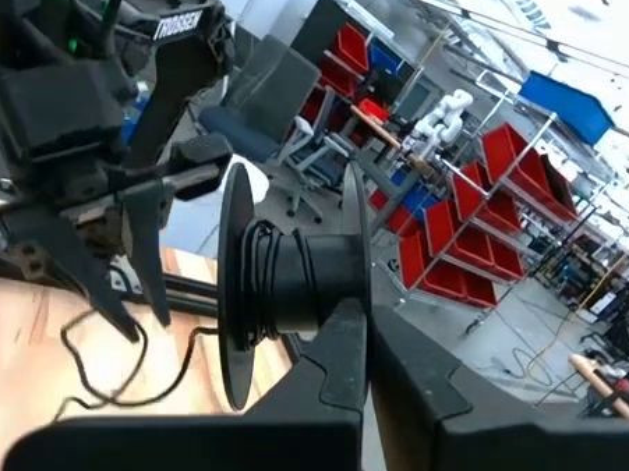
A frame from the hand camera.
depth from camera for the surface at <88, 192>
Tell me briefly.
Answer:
The depth is 0.25 metres.
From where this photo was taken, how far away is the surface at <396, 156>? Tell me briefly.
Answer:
Maybe 3.67 metres.
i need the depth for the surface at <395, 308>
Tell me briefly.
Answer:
3.33 metres from the camera.
